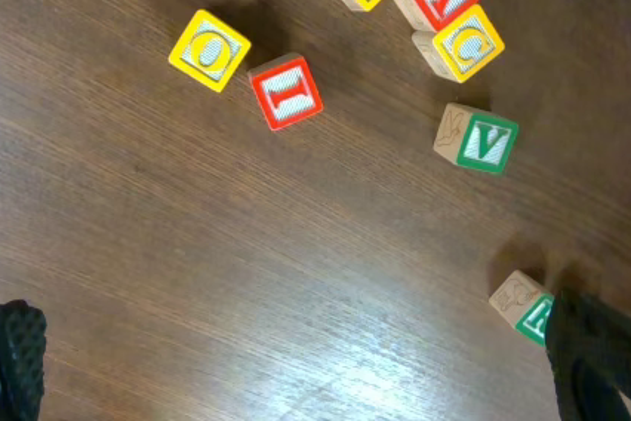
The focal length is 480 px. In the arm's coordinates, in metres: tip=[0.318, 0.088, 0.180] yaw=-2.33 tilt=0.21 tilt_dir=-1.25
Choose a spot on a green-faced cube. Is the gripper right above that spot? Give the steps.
Green-faced cube: pixel (529, 307)
Spot straight below the gripper: (246, 126)
Error right in the image: about 0.186 m
Error up in the image: about -0.122 m
Image right, in the arm's axes = (cos(yaw), sin(yaw)) = (cos(-2.33), sin(-2.33)) = (-0.688, -0.725)
Image up, in the arm's axes = (-sin(yaw), cos(yaw)) = (0.725, -0.688)
Move = error right * image right + error up * image up = 0.186 * (-0.688, -0.725) + (-0.122) * (0.725, -0.688) = (-0.216, -0.051) m
Target = tip + move = (0.318, 0.088) + (-0.216, -0.051) = (0.102, 0.037) m
Length of the move = sqrt((-0.216)^2 + (-0.051)^2) = 0.222 m
Lined up (within 0.02 m)? 0.222 >= 0.02, so no
